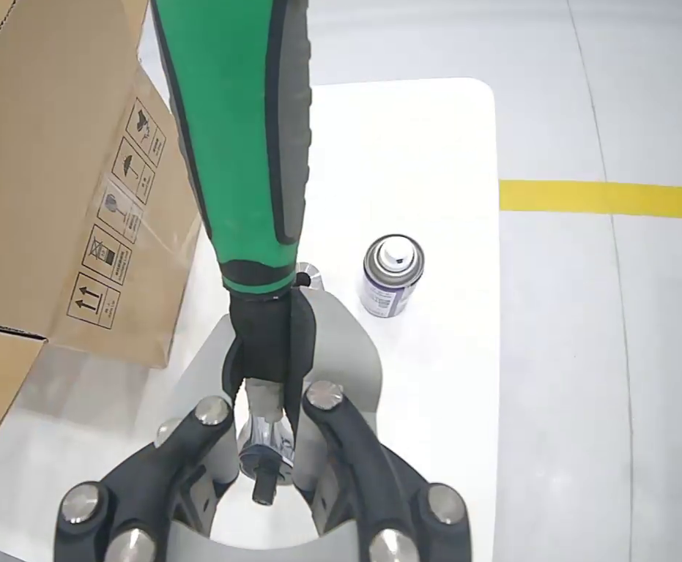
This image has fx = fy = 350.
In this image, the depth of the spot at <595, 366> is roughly 90.4cm.
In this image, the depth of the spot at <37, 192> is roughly 17.4cm.
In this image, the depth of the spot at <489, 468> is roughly 31.2cm.
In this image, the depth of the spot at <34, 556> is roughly 29.2cm.
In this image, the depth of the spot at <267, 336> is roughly 10.9cm.
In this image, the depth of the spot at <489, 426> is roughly 32.2cm.
